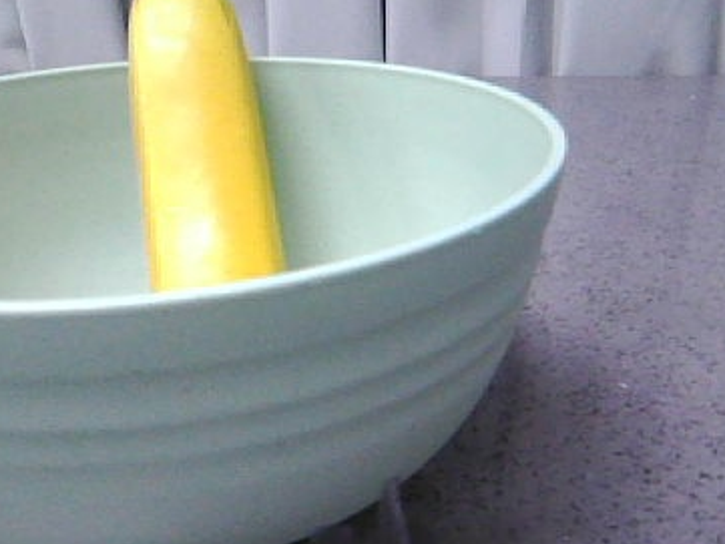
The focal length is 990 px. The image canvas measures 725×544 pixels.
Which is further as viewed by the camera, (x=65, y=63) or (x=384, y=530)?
(x=65, y=63)

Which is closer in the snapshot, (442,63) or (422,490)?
(422,490)

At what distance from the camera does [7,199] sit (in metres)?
0.31

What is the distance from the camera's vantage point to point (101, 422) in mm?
172

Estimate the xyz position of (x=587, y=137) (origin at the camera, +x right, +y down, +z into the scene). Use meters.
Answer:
(0.131, -0.078, 0.583)

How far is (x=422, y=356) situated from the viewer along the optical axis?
19.3cm

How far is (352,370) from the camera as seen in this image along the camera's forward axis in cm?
18.2

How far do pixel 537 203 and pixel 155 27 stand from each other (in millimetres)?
150

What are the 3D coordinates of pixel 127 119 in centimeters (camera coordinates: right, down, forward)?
(-7.8, -5.0, 33.1)

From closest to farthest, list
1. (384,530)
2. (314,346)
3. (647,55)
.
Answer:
(384,530) < (314,346) < (647,55)

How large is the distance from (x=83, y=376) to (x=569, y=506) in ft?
0.48

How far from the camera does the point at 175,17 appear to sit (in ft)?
0.99

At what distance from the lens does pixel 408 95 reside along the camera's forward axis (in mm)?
311

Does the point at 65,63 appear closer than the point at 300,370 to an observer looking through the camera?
No

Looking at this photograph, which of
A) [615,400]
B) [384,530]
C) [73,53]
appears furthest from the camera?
[73,53]

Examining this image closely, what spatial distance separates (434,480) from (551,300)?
5.07 inches

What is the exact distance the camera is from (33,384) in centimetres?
16.5

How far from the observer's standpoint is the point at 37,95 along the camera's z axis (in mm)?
319

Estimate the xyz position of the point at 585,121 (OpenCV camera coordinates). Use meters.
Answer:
(0.137, -0.092, 0.615)

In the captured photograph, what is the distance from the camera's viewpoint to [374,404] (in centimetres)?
19.2

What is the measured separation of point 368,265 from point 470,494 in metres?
0.12

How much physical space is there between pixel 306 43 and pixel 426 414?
0.59 m

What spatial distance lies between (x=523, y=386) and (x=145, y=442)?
171 mm
